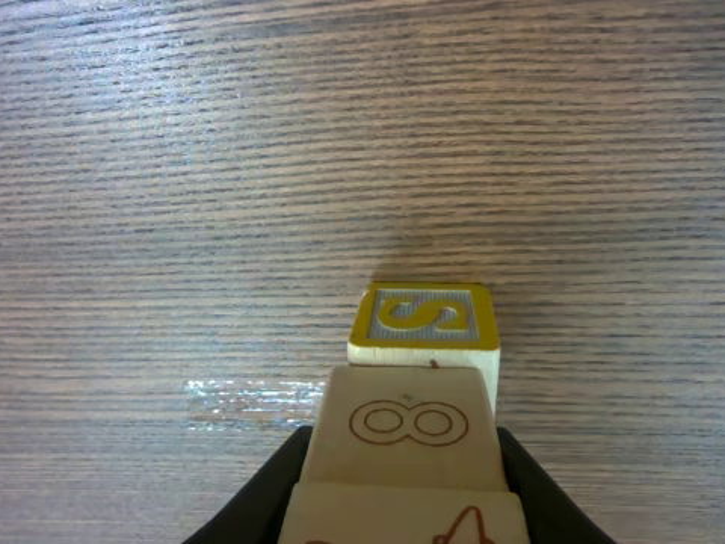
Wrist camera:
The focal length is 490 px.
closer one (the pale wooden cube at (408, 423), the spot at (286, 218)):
The pale wooden cube at (408, 423)
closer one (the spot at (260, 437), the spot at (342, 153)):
The spot at (342, 153)
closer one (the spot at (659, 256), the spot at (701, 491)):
The spot at (659, 256)
